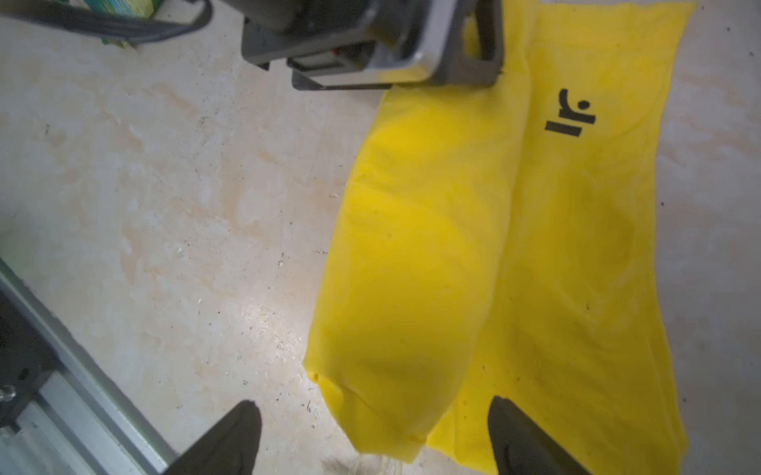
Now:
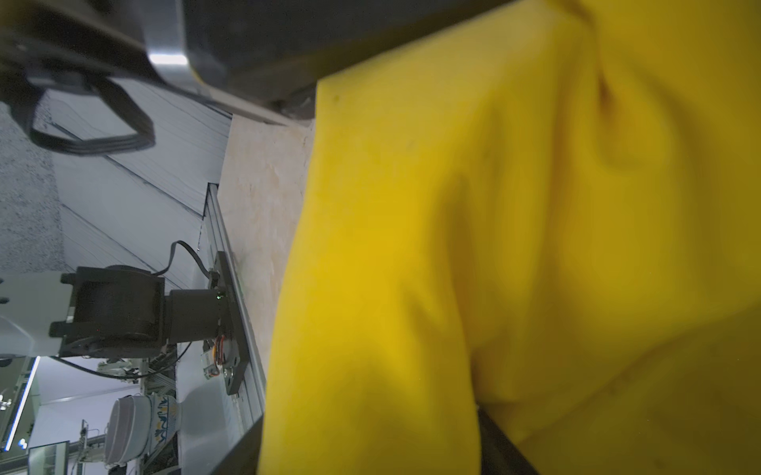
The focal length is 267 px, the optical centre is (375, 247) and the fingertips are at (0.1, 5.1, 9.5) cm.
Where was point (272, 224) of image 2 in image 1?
[125, 192]
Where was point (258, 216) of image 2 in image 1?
[78, 175]
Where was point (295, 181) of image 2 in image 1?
[184, 156]
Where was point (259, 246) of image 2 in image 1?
[83, 216]
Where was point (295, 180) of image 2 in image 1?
[182, 154]
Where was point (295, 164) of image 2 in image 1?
[183, 137]
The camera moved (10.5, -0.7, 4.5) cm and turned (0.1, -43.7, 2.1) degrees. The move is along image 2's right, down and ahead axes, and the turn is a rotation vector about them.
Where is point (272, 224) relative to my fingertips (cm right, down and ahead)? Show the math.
Same point in image 1: (125, 192)
Lens distortion: small
With the camera's turn undone = (125, 192) rotated by (-0.1, 43.7, -2.1) degrees = (376, 211)
Shift in x = 376 − 272 = 104 px
Pixels from centre = 376 − 375 = 1 px
Depth = (focal length × move right − pixels from centre × move ahead) / shift = (267 × 10.5 − 1 × 4.5) / 104 = (2803.5 − 4.5) / 104 = 2799 / 104 = 26.9 cm
Right of the camera = (x − centre x) × depth / focal length = (272 − 375) × 26.9 / 267 = -10.4 cm
Down from the camera = (y − centre y) × depth / focal length = (224 − 247) × 26.9 / 267 = -2.3 cm
From the fingertips = (right, down, depth) − fingertips = (-10.4, -2.3, 26.9) − (0.1, 5.1, 9.5) = (-10.5, -7.4, 17.4) cm
Is that point where the fingertips would close? no
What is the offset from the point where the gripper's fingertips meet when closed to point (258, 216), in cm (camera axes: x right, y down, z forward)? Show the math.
Same point in image 1: (78, 175)
Lens distortion: small
With the camera's turn undone = (78, 175) rotated by (-0.1, 43.7, -2.1) degrees = (353, 204)
Shift in x = 353 − 258 = 95 px
Pixels from centre = 353 − 375 = -22 px
Depth = (focal length × move right − pixels from centre × move ahead) / shift = (267 × 10.5 − (-22) × 4.5) / 95 = (2803.5 − (-99)) / 95 = 2902.5 / 95 = 30.6 cm
Right of the camera ≈ -13.5 cm
Down from the camera ≈ -3.4 cm
From the fingertips = (right, down, depth) − fingertips = (-13.5, -3.4, 30.6) − (0.1, 5.1, 9.5) = (-13.6, -8.5, 21.1) cm
Is that point where the fingertips would close? no
